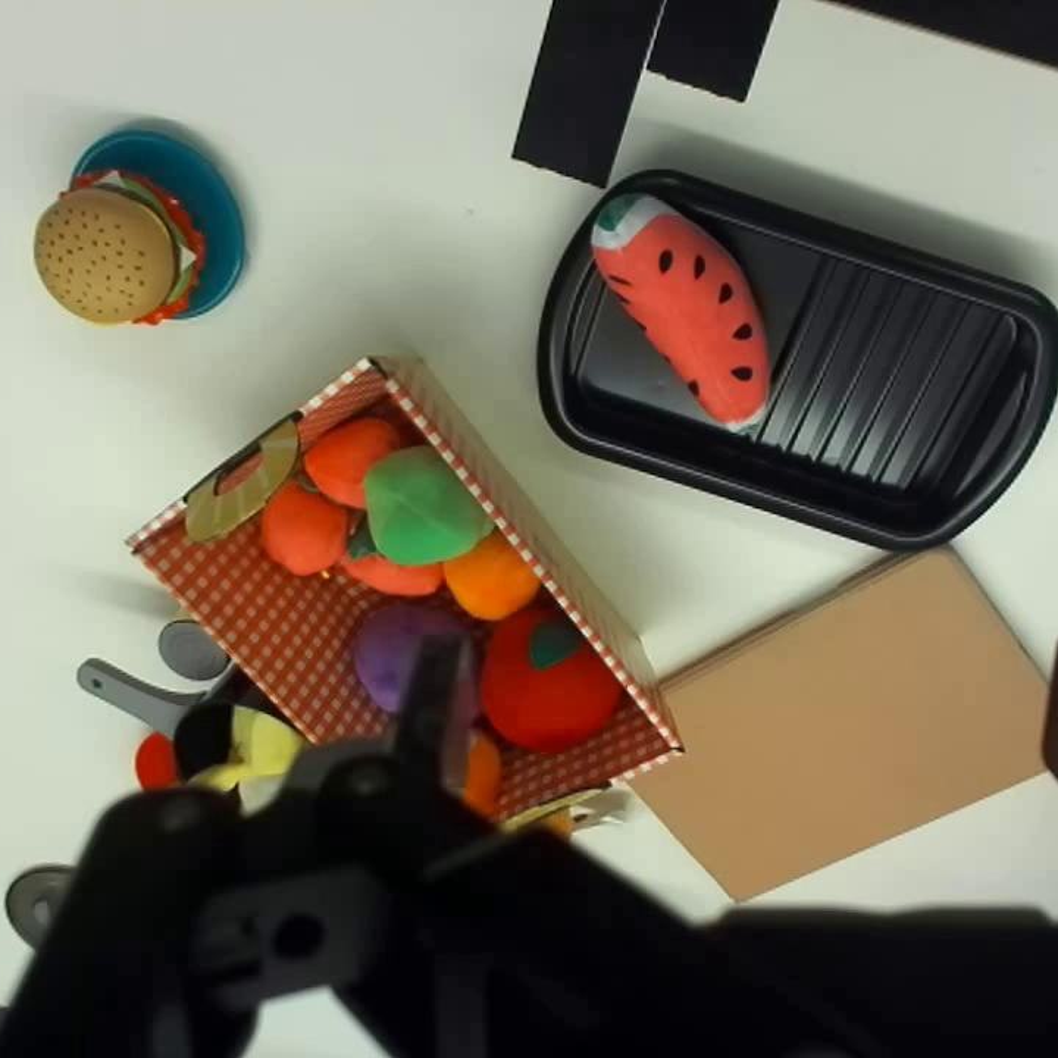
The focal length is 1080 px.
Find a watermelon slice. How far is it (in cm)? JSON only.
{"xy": [667, 269], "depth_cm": 49.3}
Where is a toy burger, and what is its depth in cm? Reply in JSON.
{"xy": [138, 244], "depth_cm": 52.8}
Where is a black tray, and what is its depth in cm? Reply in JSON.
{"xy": [916, 347], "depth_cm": 55.1}
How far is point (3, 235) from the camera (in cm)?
59.5
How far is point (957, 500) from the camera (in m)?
0.568
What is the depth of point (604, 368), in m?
0.582
